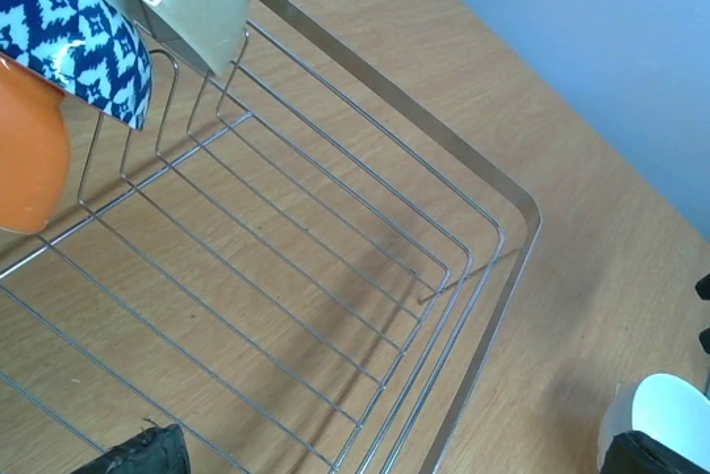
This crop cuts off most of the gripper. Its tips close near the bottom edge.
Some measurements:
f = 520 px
Q1. How far to go forward till I'm level with the orange bowl at (21, 138)?
[A] 7.8 centimeters
[B] 4.6 centimeters
[C] 13.3 centimeters
[D] 22.5 centimeters
A1. [C] 13.3 centimeters

Q2. Along the approach direction, how far is the patterned bowl at (36, 13) past the fingertips?
[A] 14.9 centimeters
[B] 9.2 centimeters
A2. [A] 14.9 centimeters

Q3. Is the orange bowl at (21, 138) leftwards compared to the claw?
[A] No
[B] Yes
A3. [B] Yes

Q4. Would you need to slide right to line up with the patterned bowl at (36, 13)?
[A] Yes
[B] No
A4. [B] No

